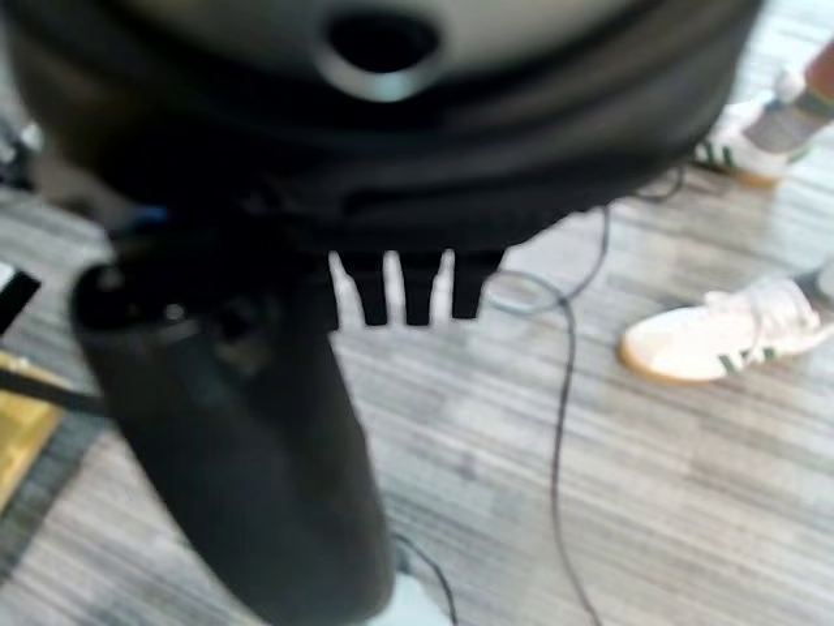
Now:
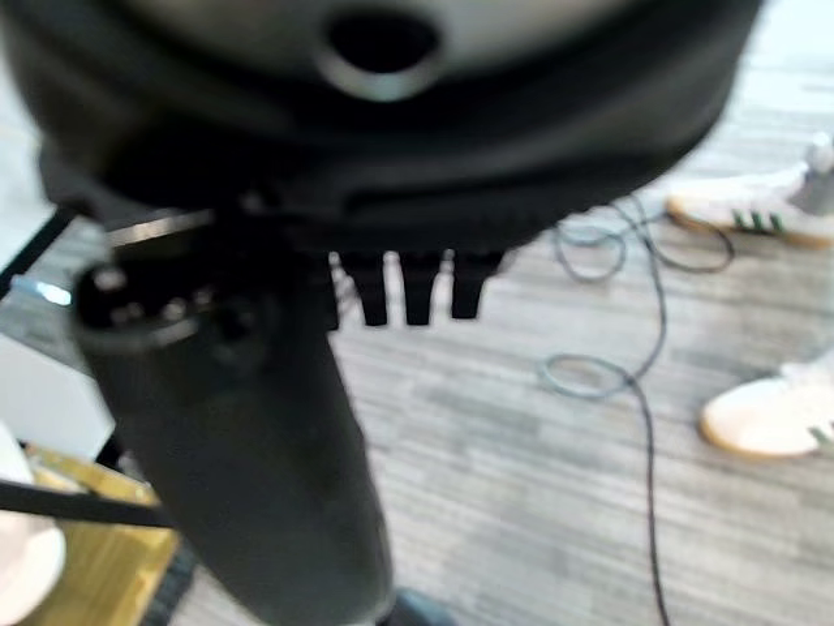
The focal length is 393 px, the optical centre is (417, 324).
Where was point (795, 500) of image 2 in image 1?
[694, 422]
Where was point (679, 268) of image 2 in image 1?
hidden
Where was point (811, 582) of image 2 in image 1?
[696, 496]
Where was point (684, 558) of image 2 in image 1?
[584, 468]
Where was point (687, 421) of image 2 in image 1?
[608, 344]
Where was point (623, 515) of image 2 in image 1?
[534, 426]
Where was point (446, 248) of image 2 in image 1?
on the gripper
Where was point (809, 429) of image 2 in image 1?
[720, 357]
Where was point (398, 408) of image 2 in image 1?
hidden
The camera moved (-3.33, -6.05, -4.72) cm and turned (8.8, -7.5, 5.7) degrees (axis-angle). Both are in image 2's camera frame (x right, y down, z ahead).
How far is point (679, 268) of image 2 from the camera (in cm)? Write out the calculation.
Match in image 1: hidden, so can't triangulate
Depth ~ 70.5 cm
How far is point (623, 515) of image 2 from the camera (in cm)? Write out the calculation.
Match in image 1: (534, 426)
Lens distortion: small
Without the rotation = (534, 426) rotated by (-8.8, 7.5, -5.7) degrees = (615, 485)
Shift in y = 485 - 515 = -30 px
Pixels from centre = 485 - 324 = 161 px
Depth = (focal length * move down - pixels from centre * move ahead) / shift = (393 * (-6.05) - 161 * (-4.72)) / (-30) = (-2377.65 - (-759.92)) / (-30) = -1617.73 / (-30) = 53.9 cm
